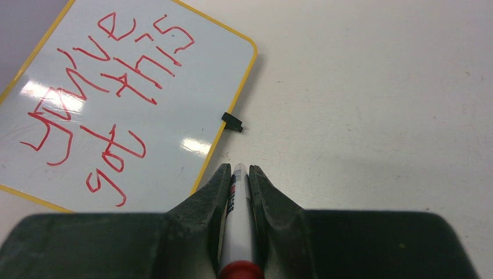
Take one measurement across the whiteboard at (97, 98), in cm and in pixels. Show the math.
True size ≈ 27.8 cm
Edges: (23, 65), (212, 150)
Size in the image = √((212 - 23)² + (150 - 65)²) = 207 px
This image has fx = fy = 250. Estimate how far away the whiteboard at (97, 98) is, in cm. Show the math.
Depth = focal length · true size / size in the image = 250 · 27.8 / 207 = 33.6 cm
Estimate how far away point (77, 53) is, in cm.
35.2
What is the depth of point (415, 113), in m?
0.338
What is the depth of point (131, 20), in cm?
37.8
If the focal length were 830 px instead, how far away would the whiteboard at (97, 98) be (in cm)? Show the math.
Depth = focal length · true size / size in the image = 830 · 27.8 / 207 = 111.5 cm
